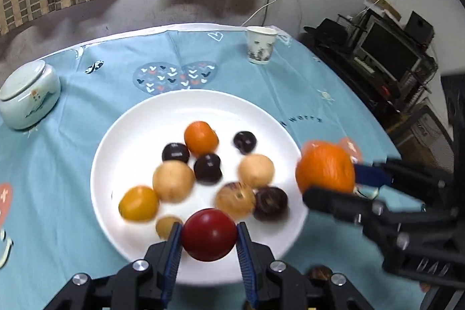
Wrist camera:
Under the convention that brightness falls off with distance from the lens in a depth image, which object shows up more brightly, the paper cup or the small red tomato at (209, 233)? the small red tomato
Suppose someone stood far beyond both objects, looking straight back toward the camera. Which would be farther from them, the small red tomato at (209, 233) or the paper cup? the small red tomato
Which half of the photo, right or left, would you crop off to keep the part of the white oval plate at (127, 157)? right
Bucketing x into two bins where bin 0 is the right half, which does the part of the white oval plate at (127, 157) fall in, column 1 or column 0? column 1
